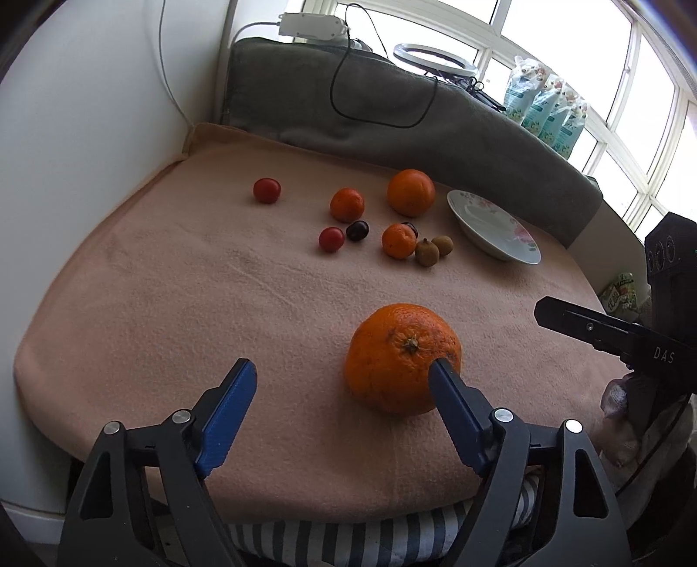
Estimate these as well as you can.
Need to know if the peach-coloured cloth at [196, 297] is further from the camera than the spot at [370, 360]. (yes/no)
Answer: yes
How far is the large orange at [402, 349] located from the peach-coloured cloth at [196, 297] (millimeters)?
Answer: It's about 152 millimeters.
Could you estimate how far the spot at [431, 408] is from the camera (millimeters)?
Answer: Looks like 140 millimeters.
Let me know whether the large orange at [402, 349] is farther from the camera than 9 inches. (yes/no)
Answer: no
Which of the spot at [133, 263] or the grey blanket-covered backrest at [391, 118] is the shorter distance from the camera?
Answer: That's the spot at [133, 263].
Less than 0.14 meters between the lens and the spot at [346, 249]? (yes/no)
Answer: no
